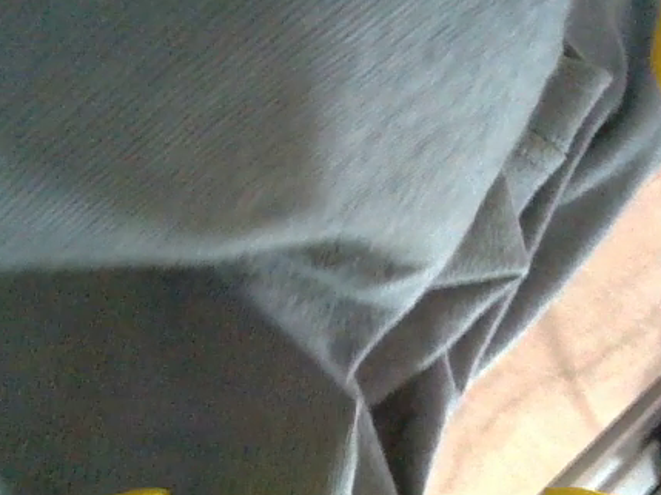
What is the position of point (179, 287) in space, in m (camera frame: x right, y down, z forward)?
(-0.029, 0.008, 0.118)

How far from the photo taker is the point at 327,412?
104 millimetres

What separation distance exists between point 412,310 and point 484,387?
7.5 centimetres

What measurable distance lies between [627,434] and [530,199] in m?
0.163

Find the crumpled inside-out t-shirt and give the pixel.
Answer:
(177, 151)

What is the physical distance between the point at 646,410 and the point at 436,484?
5.29 inches

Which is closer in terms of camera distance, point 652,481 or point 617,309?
point 617,309

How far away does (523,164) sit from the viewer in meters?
0.162

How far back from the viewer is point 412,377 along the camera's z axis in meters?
0.163

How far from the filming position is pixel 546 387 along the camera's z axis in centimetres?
23.4

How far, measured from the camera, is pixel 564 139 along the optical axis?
16.3 centimetres

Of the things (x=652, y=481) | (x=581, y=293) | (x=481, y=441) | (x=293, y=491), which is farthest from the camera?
(x=652, y=481)

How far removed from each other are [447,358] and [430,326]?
1.5 cm

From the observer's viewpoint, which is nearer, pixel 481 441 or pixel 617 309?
pixel 481 441

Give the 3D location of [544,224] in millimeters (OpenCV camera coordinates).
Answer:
(63, -7, 176)

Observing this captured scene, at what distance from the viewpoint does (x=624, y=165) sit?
0.198m

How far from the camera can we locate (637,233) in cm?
26.1

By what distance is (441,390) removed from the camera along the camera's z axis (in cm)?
16.4
